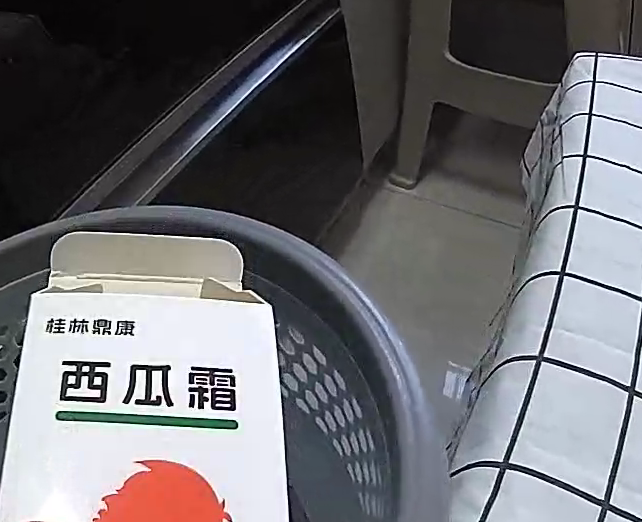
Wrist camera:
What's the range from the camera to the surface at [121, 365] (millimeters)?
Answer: About 107 mm from the camera.
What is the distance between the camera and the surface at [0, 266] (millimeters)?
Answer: Looks like 260 mm.
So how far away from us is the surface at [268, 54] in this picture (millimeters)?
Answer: 587 mm, roughly.
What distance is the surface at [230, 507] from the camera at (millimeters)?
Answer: Roughly 96 mm.
